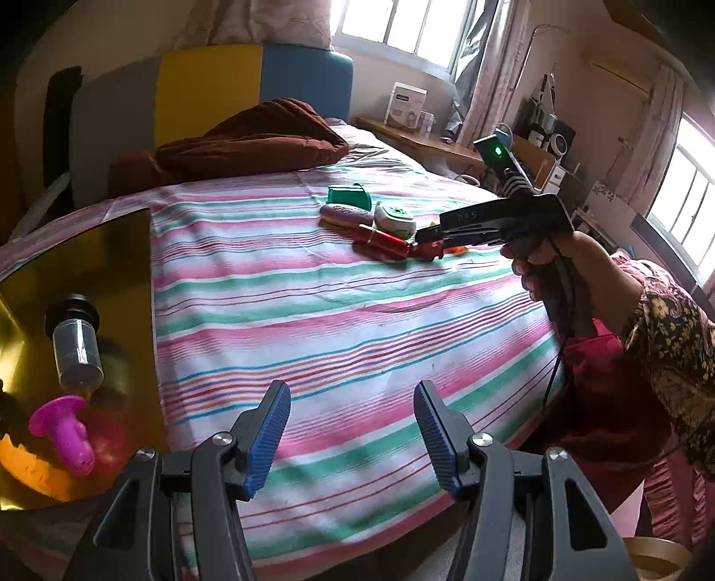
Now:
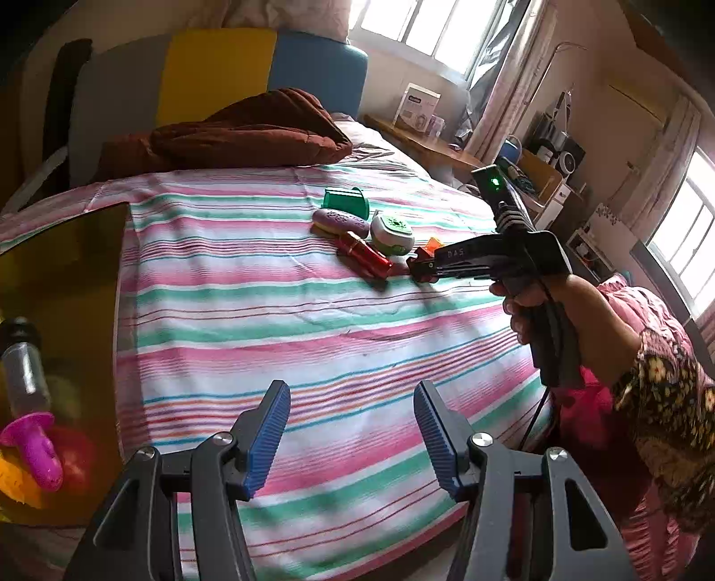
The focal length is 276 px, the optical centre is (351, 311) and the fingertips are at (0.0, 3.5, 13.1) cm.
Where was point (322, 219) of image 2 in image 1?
[328, 213]
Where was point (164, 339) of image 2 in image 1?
[195, 323]
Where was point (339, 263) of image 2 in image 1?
[349, 250]
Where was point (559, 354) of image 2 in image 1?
[572, 304]
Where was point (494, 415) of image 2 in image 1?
[508, 373]
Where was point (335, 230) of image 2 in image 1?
[342, 222]
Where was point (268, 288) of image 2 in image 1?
[286, 274]
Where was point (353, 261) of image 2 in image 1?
[362, 247]
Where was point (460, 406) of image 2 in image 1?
[473, 367]
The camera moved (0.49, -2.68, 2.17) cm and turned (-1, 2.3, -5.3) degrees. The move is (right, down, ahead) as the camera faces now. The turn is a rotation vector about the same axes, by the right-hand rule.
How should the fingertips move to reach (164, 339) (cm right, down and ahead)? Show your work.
Same point in image 1: (195, 323)
Lens distortion: too large to triangulate
Depth: about 17.3 cm
Right of the camera: about -14.2 cm
Down from the camera: about 2.1 cm
Offset = (right, down, depth) - fingertips = (-14.2, 2.1, 17.3) - (0.0, 3.5, 13.1) = (-14.2, -1.4, 4.2) cm
Between the fingers? no
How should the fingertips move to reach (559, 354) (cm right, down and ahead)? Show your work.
Same point in image 1: (572, 304)
Lens distortion: too large to triangulate
Depth: about 18.1 cm
Right of the camera: about 17.5 cm
Down from the camera: about 3.5 cm
Offset = (right, down, depth) - fingertips = (17.5, 3.5, 18.1) - (0.0, 3.5, 13.1) = (17.5, 0.0, 5.0) cm
Between the fingers? no
